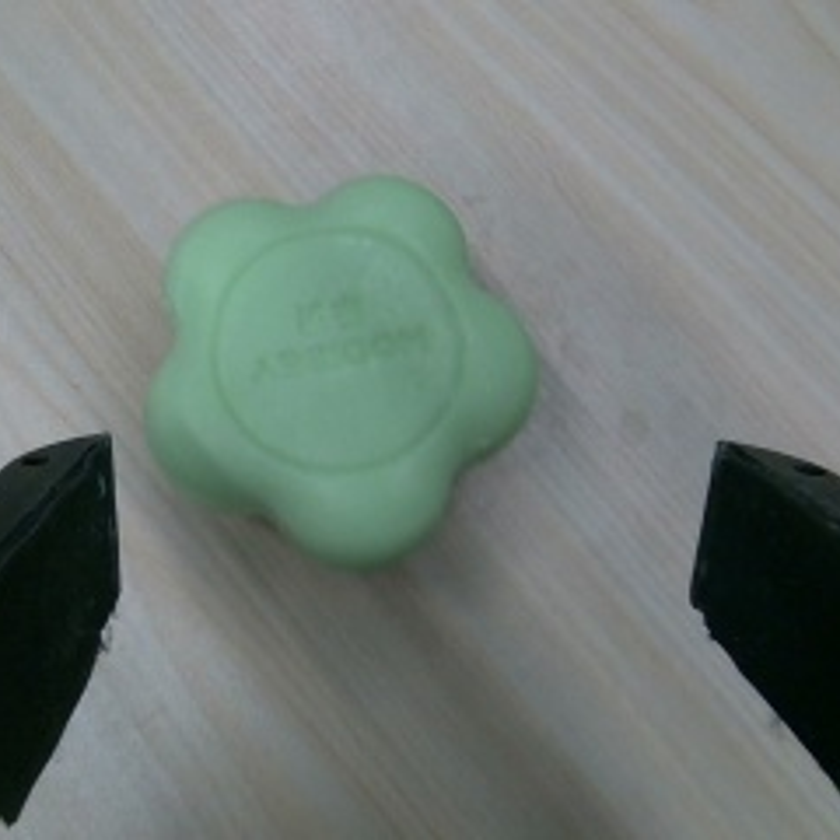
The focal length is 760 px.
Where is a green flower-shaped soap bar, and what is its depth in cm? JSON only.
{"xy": [344, 376], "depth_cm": 11.7}
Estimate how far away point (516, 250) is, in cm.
15.8
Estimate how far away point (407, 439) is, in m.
0.116
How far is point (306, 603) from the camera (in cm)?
14.7
